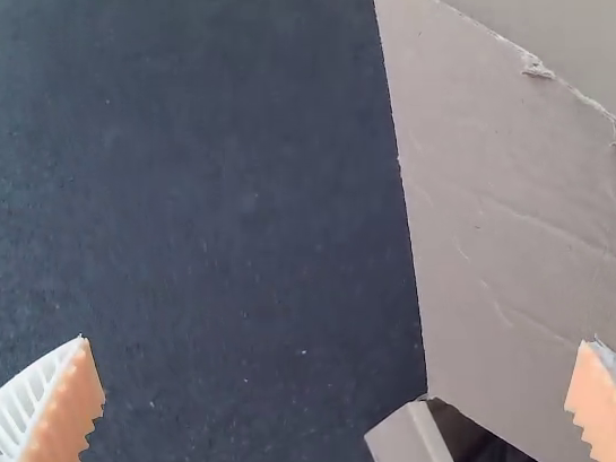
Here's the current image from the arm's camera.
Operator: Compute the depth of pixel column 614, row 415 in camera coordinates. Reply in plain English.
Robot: The z-distance from the camera to pixel column 614, row 415 is 10 cm.
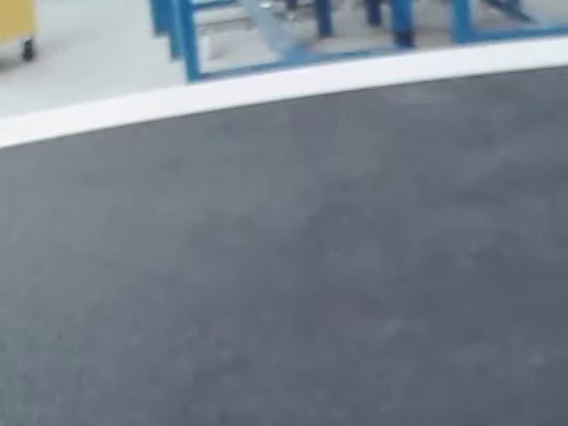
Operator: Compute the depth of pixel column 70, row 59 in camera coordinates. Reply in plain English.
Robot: The z-distance from the camera to pixel column 70, row 59 is 491 cm.
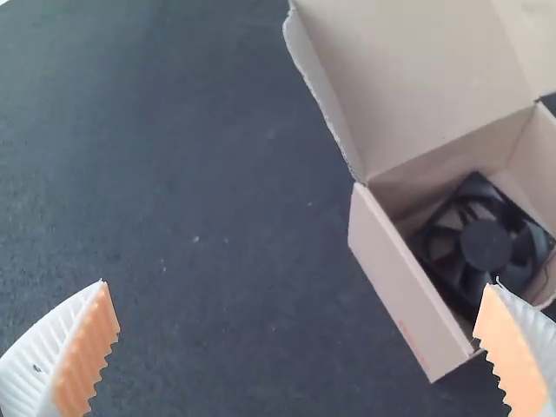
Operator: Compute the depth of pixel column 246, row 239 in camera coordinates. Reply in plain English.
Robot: The z-distance from the camera to pixel column 246, row 239 is 37 cm.
